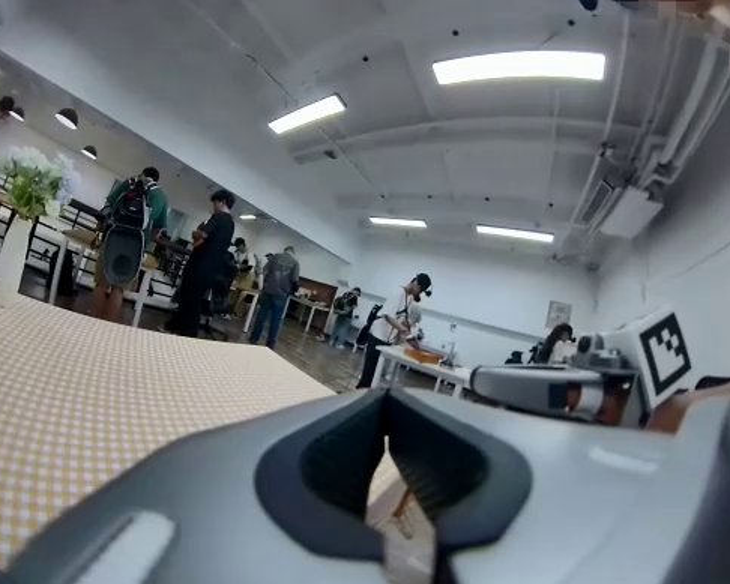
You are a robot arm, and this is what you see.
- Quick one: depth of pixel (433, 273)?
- Around 475.9cm
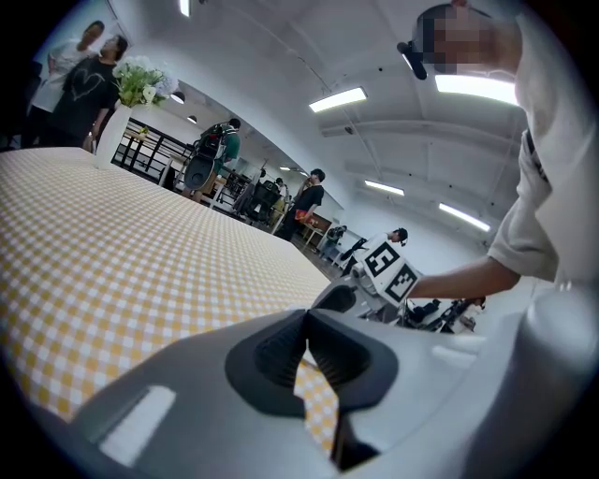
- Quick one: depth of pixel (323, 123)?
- Around 323.6cm
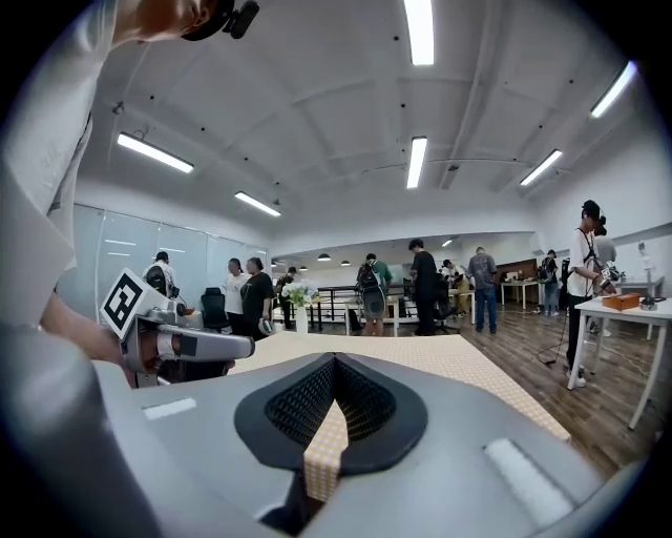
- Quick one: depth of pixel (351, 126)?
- Around 211.7cm
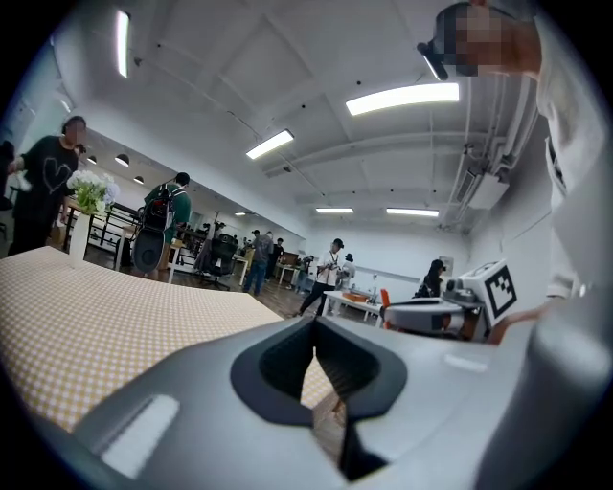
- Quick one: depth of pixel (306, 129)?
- Around 243.8cm
